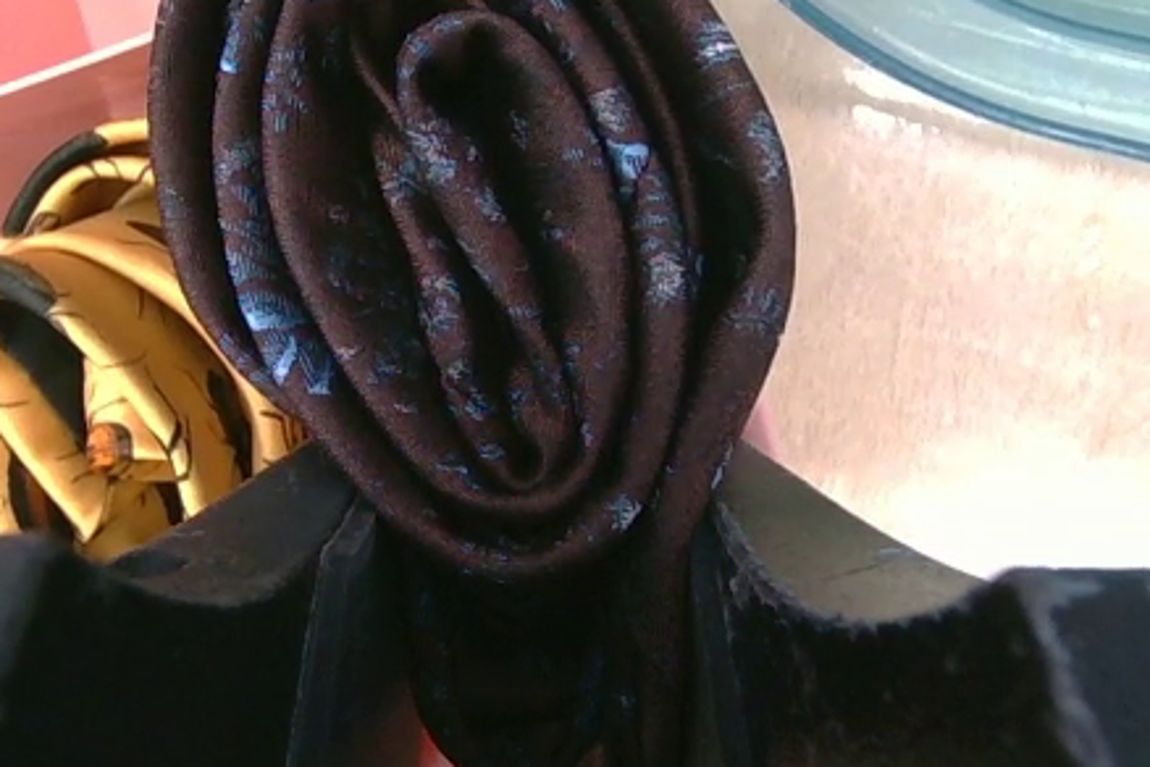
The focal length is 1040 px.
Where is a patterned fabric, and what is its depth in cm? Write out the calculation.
Location: (466, 148)
Endpoints: (311, 427), (784, 160)
Size in pixels = sqrt((784 - 311)**2 + (427 - 160)**2) = 543 px
True size ~ 4.8 cm
Distance from the camera = focal length * true size / size in pixels = 1040 * 4.8 / 543 = 9.2 cm
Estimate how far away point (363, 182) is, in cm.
9.4
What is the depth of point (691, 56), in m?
0.093
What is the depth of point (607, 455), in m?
0.091
